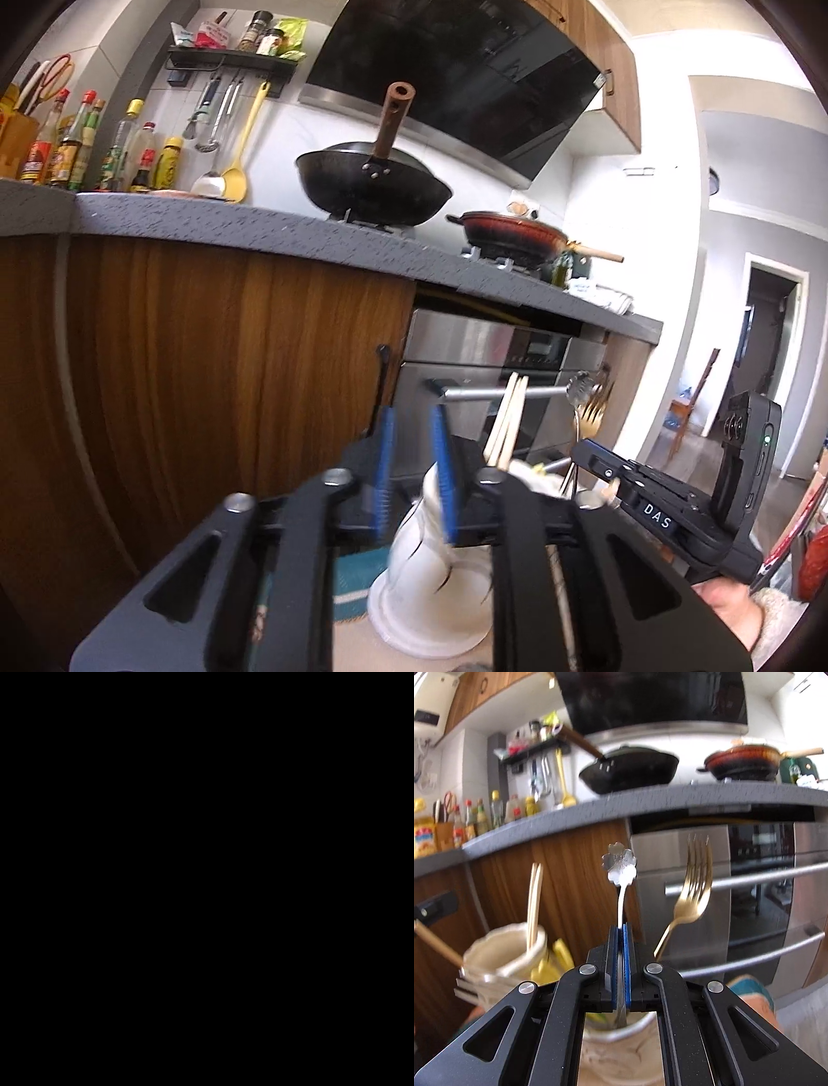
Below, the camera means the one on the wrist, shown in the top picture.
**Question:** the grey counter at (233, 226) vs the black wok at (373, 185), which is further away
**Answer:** black wok

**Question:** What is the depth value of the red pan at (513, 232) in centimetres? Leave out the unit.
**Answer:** 74.4

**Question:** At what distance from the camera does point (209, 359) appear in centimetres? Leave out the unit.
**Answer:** 31.4

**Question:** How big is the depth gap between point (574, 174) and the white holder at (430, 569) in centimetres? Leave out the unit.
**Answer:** 111.1

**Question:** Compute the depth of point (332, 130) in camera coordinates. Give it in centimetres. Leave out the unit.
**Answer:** 77.0

